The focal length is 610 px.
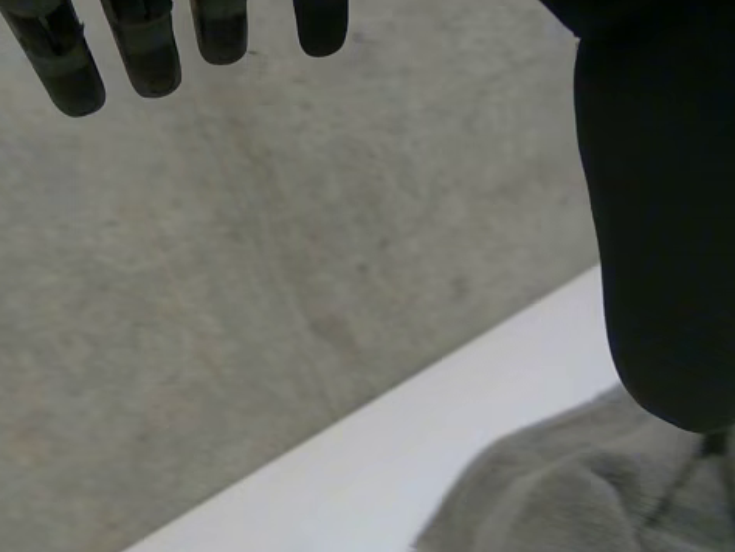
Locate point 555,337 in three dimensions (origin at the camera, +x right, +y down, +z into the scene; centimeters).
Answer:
(22.2, 7.2, 72.5)

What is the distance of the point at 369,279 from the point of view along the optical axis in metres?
0.741

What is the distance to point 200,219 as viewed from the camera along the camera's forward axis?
2.137ft

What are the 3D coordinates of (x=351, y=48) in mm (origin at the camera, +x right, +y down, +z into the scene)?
(-19, -265, 710)

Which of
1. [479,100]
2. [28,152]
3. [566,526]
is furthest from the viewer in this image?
[479,100]

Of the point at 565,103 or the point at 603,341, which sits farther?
the point at 565,103

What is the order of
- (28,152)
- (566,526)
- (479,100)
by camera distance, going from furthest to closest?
(479,100)
(28,152)
(566,526)

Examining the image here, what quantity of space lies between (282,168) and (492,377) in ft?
1.092

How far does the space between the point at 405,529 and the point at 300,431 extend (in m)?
0.250

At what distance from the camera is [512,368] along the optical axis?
0.694 metres

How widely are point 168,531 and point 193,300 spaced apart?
0.817ft

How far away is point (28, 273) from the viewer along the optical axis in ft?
1.915

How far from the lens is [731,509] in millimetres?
361

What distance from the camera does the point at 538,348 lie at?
716mm

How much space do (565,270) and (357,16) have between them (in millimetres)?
441

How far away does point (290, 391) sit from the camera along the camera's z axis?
0.707m

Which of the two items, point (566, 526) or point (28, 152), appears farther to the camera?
point (28, 152)

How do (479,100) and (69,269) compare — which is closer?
(69,269)

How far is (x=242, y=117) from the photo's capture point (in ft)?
2.177

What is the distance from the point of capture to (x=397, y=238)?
753 millimetres

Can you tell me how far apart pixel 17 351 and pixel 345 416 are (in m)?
0.365

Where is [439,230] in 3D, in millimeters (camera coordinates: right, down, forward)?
(91, -58, 778)

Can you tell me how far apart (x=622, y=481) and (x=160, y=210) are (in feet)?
1.625
